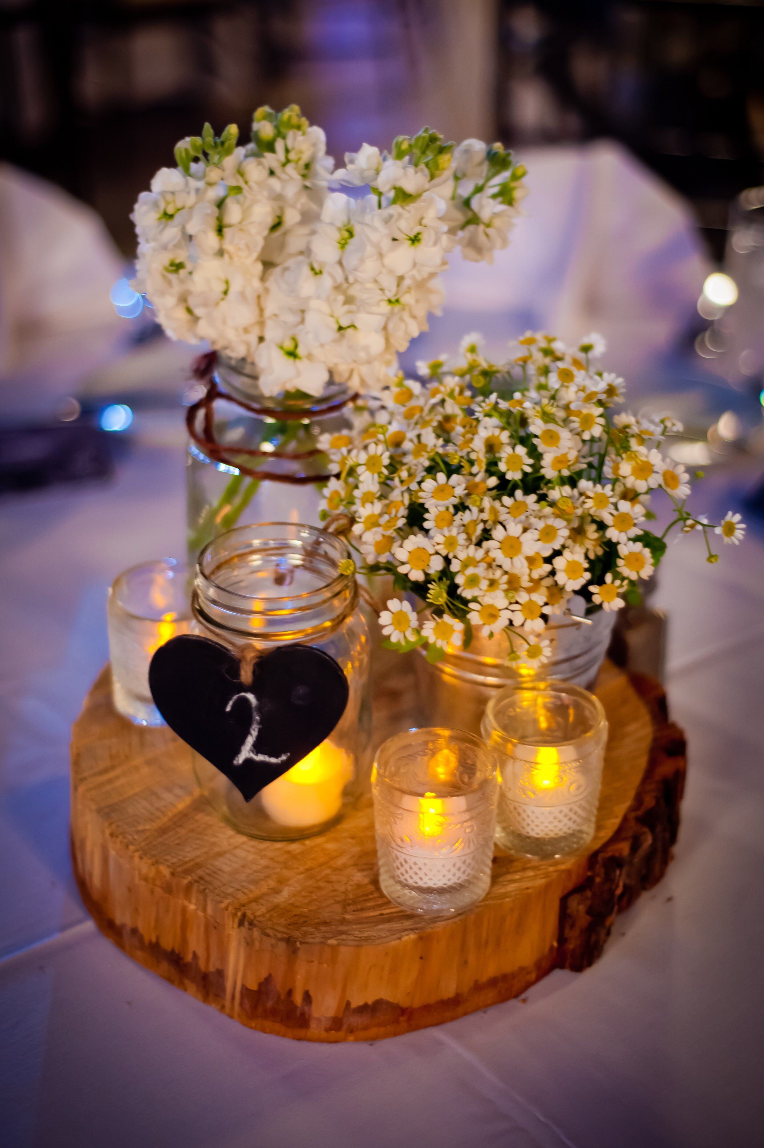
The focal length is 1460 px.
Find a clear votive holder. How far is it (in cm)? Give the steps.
Pixel: (546, 766)
Endpoints: (546, 681), (548, 855)
Apparent size = √((548 - 546)² + (855 - 681)²) = 174 px
Actual size ≈ 8.7 cm
Depth = focal length · actual size / apparent size = 1460 · 8.7 / 174 = 73.0 cm
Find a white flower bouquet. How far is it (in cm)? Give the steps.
Pixel: (507, 495)
Endpoints: (325, 515), (686, 474)
Apparent size = √((686 - 325)² + (515 - 474)²) = 363 px
Actual size ≈ 18.0 cm
Depth = focal length · actual size / apparent size = 1460 · 18.0 / 363 = 72.4 cm
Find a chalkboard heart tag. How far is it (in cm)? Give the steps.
Pixel: (248, 709)
Endpoints: (149, 684), (337, 721)
Apparent size = √((337 - 149)² + (721 - 684)²) = 192 px
Actual size ≈ 9.3 cm
Depth = focal length · actual size / apparent size = 1460 · 9.3 / 192 = 70.7 cm
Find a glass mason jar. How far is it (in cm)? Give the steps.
Pixel: (265, 619)
Endpoints: (272, 523), (309, 835)
Apparent size = √((309 - 272)² + (835 - 523)²) = 314 px
Actual size ≈ 16.0 cm
Depth = focal length · actual size / apparent size = 1460 · 16.0 / 314 = 74.4 cm
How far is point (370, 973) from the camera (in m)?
0.694
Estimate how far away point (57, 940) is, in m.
0.759
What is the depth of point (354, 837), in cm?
75.3
